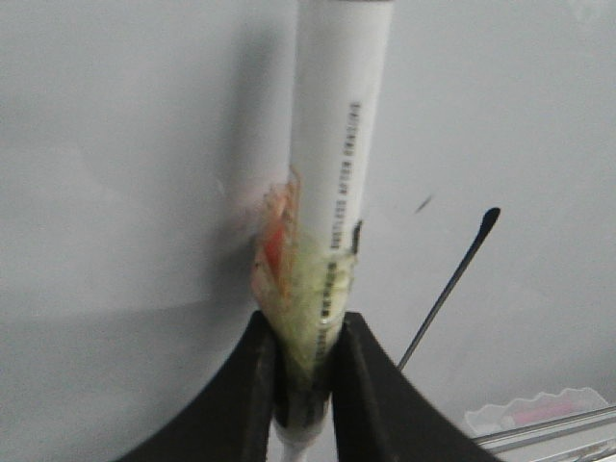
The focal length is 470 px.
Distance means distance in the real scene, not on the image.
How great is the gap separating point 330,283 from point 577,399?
25.9cm

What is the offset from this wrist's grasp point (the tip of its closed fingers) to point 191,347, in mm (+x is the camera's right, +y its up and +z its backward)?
(-33, -5, -18)

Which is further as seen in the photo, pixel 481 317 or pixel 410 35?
pixel 481 317

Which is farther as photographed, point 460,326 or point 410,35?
point 460,326

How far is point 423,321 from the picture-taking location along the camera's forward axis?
0.167m

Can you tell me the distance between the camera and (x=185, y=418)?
0.230 ft

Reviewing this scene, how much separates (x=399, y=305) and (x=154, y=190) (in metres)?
0.091

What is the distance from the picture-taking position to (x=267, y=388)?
8.3 centimetres

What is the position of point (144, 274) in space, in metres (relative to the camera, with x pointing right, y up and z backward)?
(-0.039, -0.015, -0.112)

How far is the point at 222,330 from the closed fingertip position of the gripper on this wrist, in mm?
30

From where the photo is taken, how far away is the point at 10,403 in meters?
0.124

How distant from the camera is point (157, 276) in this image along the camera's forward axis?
11.4cm

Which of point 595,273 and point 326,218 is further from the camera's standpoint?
point 595,273

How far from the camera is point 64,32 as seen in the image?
76 millimetres

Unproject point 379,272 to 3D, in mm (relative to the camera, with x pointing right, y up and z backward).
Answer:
(21, -18, -142)

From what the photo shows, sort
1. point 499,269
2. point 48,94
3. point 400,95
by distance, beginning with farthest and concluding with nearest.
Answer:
point 499,269 → point 400,95 → point 48,94

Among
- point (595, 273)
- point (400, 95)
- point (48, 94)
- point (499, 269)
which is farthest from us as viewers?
point (595, 273)

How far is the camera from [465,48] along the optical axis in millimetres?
103

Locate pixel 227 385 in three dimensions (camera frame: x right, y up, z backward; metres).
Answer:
(-0.014, -0.029, -0.080)

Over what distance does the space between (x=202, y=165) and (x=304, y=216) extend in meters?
0.024

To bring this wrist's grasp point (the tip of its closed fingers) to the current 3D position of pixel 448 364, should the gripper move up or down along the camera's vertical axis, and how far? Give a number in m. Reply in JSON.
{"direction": "down", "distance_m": 0.029}

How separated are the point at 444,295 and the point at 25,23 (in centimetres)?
13.8

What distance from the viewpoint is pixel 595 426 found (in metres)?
0.329

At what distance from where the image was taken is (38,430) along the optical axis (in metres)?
0.135

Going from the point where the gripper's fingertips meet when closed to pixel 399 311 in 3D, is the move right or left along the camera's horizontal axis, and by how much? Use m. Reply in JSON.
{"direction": "right", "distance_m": 0.031}

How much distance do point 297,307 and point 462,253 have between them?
0.072 metres

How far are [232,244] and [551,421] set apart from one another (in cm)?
27.2
